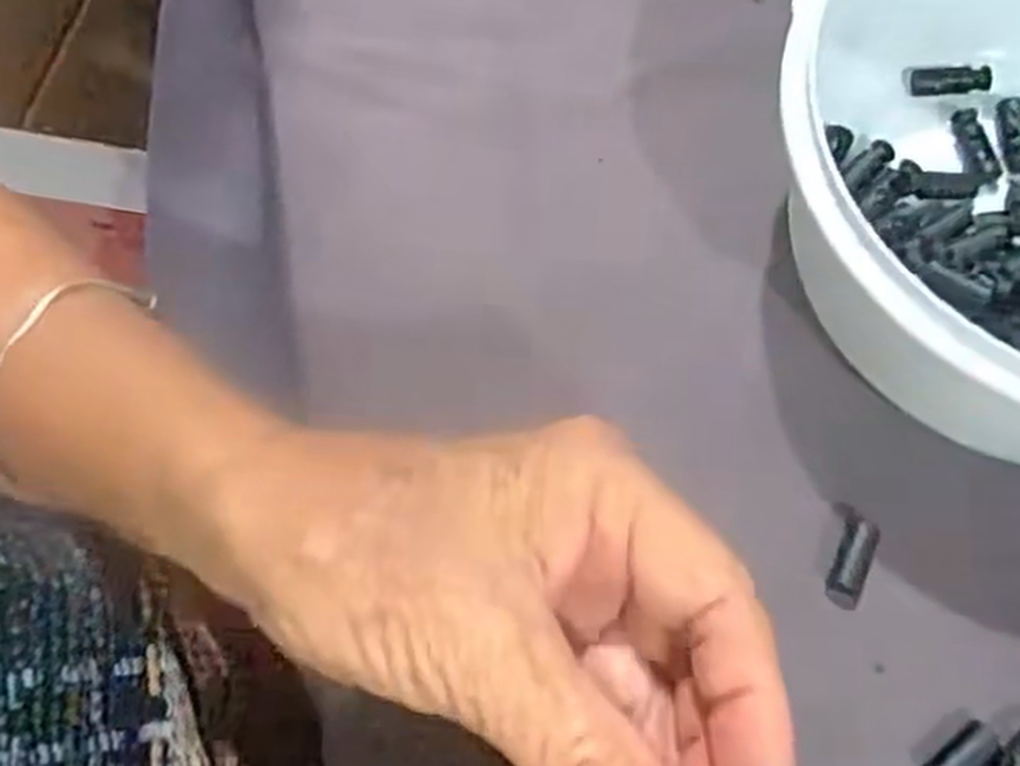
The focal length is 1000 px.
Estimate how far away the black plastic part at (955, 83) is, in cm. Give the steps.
Edge pixels: (907, 83), (992, 79)
True size ≈ 2.8 cm
Size in pixels = sqrt((992 - 907)^2 + (83 - 79)^2) = 85 px
Distance from the camera = focal length * true size / size in pixels = 1000 * 2.8 / 85 = 32.9 cm
